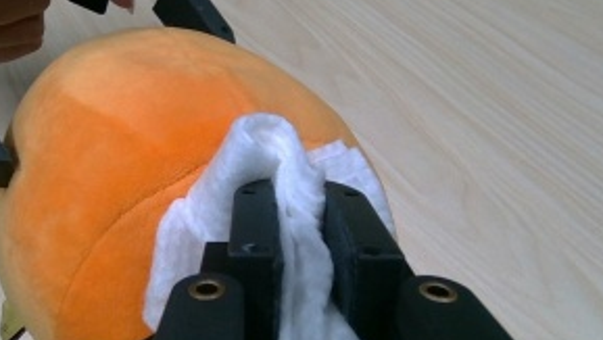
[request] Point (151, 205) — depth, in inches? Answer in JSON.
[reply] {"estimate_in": 3.8}
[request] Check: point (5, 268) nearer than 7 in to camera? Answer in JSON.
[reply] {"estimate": true}
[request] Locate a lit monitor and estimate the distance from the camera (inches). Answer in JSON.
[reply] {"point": null, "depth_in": null}
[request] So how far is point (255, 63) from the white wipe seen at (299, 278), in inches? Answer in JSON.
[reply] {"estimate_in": 3.1}
